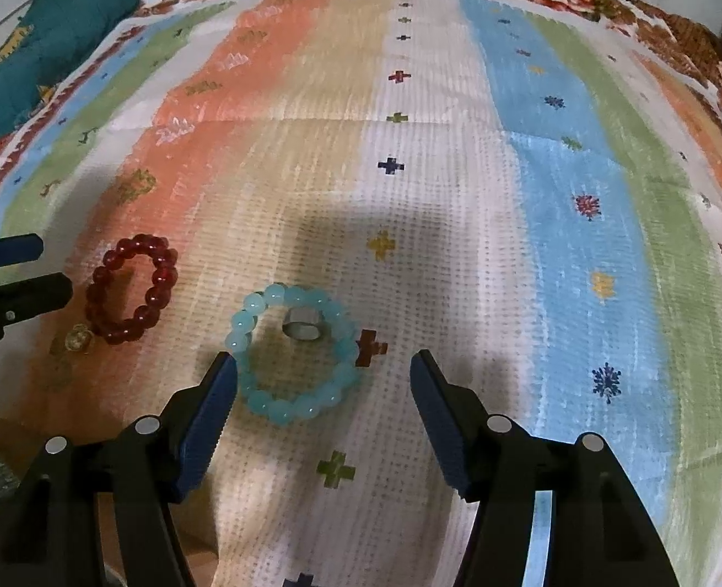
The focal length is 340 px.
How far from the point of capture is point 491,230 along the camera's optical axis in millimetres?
182

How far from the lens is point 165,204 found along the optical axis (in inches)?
7.92

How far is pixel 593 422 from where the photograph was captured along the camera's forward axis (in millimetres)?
135

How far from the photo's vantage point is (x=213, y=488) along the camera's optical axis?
12.8 cm

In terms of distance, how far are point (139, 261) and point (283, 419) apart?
136 mm

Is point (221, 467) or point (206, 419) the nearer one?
point (206, 419)

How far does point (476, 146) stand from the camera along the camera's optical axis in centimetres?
21.0

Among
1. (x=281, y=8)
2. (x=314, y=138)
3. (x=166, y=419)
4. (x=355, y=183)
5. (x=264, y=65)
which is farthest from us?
(x=281, y=8)

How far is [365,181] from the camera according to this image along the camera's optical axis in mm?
200

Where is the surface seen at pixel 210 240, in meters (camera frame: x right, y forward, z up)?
(-0.090, 0.187, 0.032)

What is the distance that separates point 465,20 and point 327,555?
531 millimetres

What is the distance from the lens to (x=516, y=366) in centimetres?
14.9

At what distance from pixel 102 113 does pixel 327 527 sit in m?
0.456

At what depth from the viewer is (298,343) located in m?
0.160

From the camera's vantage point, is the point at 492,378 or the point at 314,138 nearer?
the point at 492,378

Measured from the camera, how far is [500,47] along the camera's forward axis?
286 mm

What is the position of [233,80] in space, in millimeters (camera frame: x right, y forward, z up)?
(-122, 269, 211)

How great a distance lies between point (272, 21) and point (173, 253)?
372 mm

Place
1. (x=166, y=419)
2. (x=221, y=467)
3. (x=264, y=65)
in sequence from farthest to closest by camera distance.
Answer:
1. (x=264, y=65)
2. (x=221, y=467)
3. (x=166, y=419)

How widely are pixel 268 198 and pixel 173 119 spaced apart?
158 millimetres

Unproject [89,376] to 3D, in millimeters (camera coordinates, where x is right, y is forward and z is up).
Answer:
(-159, 150, -53)

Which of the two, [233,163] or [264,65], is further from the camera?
[264,65]

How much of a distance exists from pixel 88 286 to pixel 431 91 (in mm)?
302
